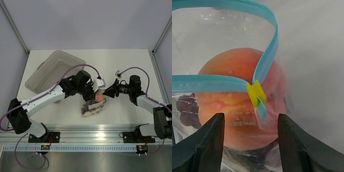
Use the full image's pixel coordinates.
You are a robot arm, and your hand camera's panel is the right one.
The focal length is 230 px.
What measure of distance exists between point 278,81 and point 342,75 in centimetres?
12.6

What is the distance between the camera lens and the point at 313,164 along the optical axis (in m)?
0.071

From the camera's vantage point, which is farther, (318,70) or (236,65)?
(318,70)

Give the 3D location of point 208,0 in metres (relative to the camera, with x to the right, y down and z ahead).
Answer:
(-0.047, -0.083, 0.223)

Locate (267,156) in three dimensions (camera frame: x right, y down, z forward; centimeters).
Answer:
(0.7, 5.6, 18.4)

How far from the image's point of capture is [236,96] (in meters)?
0.159

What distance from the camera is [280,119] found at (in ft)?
0.452

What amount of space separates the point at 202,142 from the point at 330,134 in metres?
0.186

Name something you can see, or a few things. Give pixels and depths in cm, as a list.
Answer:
- yellow slider (256, 92): 14.6 cm
- peach (233, 99): 16.0 cm

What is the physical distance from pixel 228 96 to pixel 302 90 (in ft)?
0.490

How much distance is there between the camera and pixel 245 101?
15.9 centimetres

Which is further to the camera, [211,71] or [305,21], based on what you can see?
[305,21]

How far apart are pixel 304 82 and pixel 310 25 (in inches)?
3.43

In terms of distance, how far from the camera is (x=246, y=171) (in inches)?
7.55

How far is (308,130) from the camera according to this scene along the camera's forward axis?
0.264 meters

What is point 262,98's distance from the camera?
0.494 feet

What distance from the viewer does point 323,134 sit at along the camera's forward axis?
0.830 ft

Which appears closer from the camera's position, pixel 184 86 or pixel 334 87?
pixel 184 86
